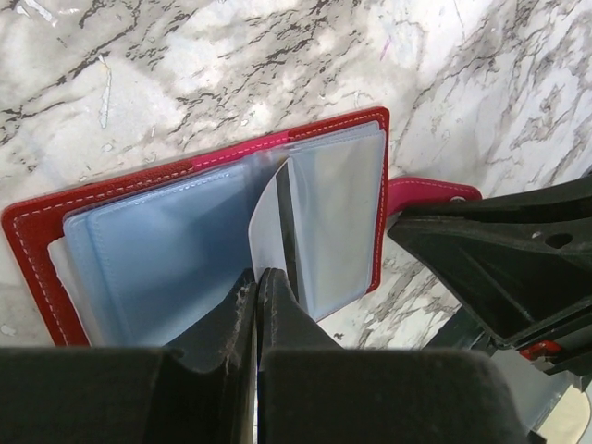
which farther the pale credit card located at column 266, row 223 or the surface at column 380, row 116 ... the surface at column 380, row 116
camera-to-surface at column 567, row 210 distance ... 178 millimetres
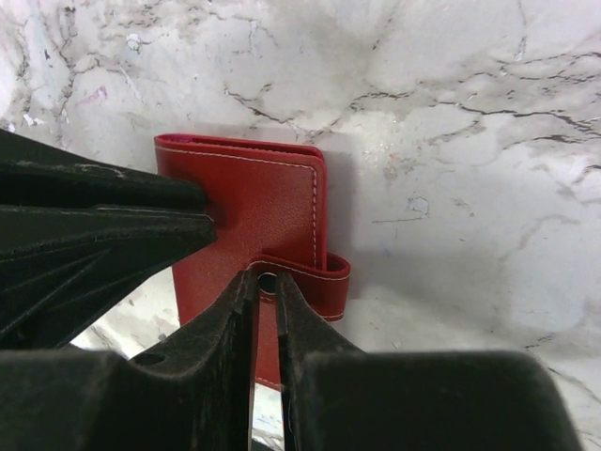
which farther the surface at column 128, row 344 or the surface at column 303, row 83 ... the surface at column 128, row 344
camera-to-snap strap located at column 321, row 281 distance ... 147 millimetres
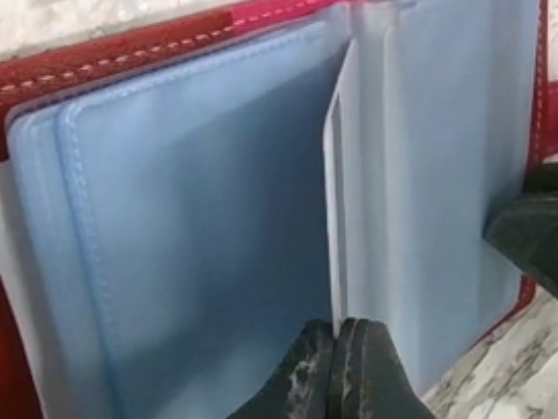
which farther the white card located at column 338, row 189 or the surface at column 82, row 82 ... the white card located at column 338, row 189
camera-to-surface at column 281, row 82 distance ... 158 millimetres
